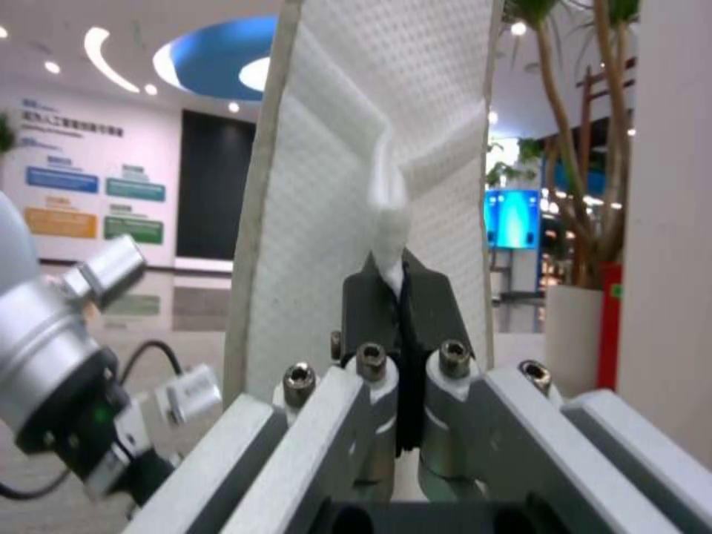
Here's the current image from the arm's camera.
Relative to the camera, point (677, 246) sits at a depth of 1.090m.
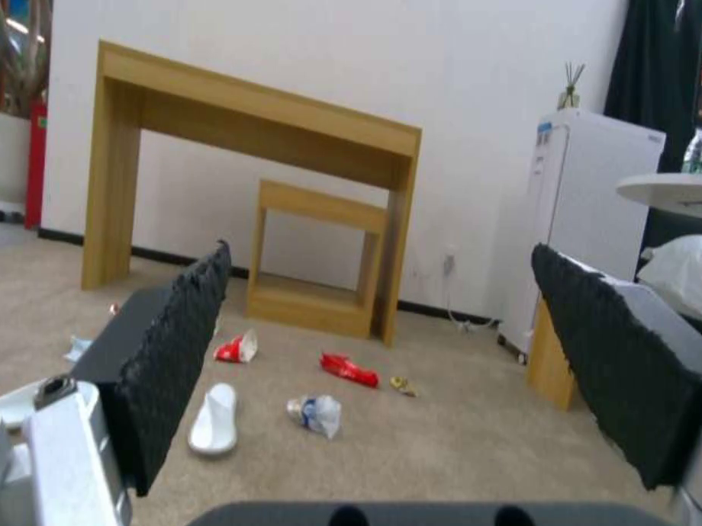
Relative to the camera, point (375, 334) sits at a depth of 1.808m.
